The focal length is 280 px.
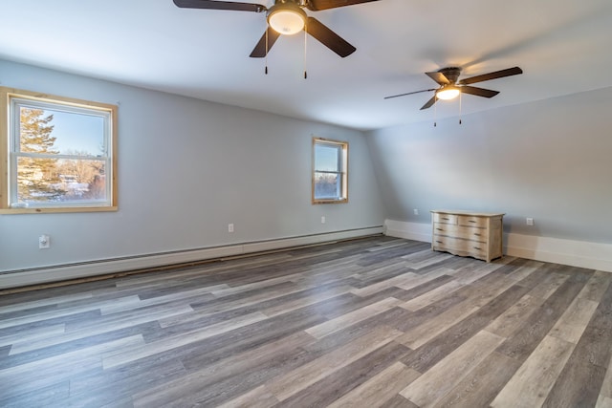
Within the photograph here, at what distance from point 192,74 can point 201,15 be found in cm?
118

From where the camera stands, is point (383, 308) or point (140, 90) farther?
point (140, 90)

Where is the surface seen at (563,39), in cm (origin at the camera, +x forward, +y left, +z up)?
(227, -209, 133)

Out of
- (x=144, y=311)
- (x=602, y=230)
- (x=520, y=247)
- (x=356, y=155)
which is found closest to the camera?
(x=144, y=311)

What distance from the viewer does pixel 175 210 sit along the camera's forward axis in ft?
12.9

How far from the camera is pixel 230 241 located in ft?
14.6

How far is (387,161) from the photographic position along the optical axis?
5.97 metres

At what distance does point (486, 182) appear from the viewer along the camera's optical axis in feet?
15.6

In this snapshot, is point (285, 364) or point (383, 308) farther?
point (383, 308)

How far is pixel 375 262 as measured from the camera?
168 inches

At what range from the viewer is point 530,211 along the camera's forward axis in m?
4.52

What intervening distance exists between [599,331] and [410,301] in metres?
1.44

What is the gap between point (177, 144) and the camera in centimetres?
392

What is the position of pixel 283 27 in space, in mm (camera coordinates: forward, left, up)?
(1725, 138, 1088)

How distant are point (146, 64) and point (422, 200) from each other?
5236 millimetres

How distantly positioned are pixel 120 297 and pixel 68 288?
2.53 ft

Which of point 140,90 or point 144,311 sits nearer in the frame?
point 144,311

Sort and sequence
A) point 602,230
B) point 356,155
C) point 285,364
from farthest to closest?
point 356,155, point 602,230, point 285,364

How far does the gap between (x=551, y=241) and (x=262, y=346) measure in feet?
16.3

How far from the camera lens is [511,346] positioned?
206cm

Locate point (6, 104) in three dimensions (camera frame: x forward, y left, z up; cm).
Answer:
(290, 311, 103)

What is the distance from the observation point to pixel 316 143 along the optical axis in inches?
216

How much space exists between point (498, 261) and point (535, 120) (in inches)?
84.8
